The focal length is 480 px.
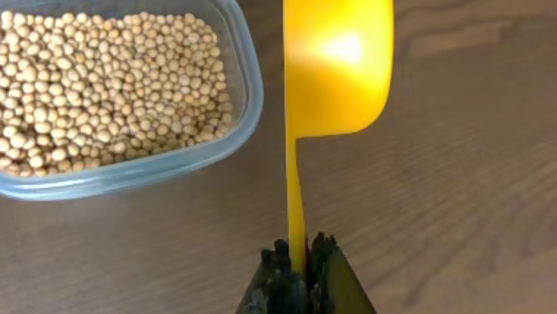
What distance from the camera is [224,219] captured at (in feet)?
1.066

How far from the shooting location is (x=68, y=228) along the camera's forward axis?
30.0 centimetres

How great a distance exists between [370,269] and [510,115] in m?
0.192

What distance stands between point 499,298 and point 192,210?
239 mm

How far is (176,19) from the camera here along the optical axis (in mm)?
299

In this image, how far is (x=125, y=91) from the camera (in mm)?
283

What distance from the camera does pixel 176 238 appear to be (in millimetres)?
314

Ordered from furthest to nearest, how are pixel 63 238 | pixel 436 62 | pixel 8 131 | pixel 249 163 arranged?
pixel 436 62, pixel 249 163, pixel 63 238, pixel 8 131

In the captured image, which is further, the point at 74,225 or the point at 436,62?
the point at 436,62

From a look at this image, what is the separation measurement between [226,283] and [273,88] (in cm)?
14.3

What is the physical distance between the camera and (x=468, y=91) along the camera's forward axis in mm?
402

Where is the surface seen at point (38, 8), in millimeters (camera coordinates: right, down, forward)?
(-133, -83, 261)

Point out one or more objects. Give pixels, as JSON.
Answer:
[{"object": "clear plastic tub", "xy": [241, 79]}, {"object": "yellow scoop", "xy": [336, 28]}]

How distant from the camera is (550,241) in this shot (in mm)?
387

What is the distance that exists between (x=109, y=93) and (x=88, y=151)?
0.038 meters

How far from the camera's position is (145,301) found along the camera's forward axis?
0.989 feet

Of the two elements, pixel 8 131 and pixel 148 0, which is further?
pixel 148 0

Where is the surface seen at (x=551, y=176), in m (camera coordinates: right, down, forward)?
(0.235, 0.017, 0.402)
